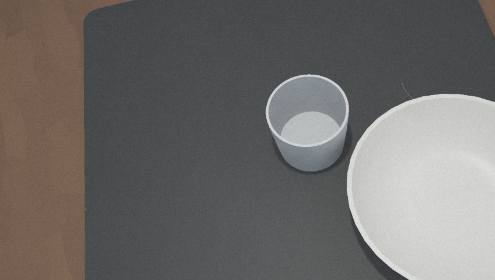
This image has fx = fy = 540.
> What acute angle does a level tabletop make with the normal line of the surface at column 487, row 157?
60 degrees
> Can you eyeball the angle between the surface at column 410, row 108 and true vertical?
27 degrees
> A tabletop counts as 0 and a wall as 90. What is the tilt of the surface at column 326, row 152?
86 degrees
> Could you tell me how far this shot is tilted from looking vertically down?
28 degrees
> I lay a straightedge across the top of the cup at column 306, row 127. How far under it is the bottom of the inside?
43 millimeters
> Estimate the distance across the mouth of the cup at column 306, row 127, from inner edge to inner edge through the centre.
50 millimeters
